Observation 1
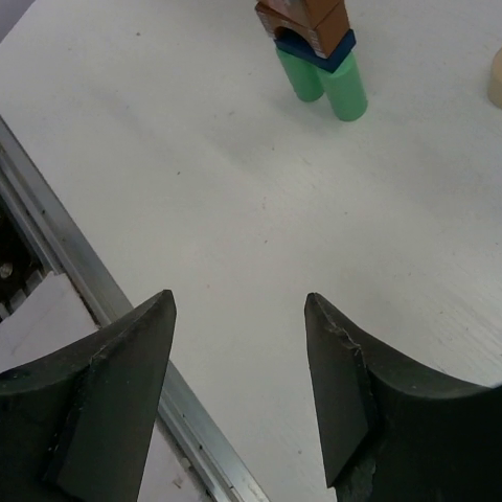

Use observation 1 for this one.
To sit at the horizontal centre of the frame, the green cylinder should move left.
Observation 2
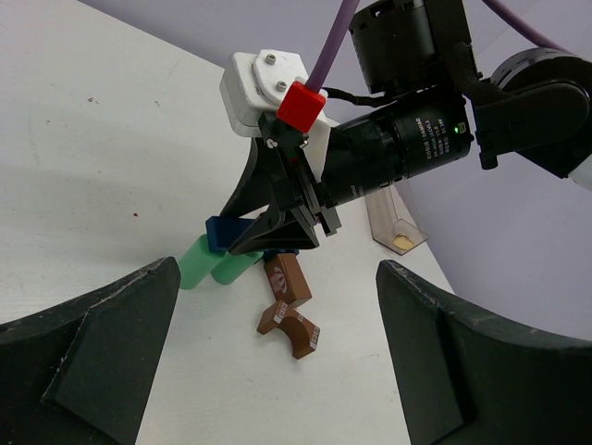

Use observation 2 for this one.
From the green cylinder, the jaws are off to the right as seen in the photo.
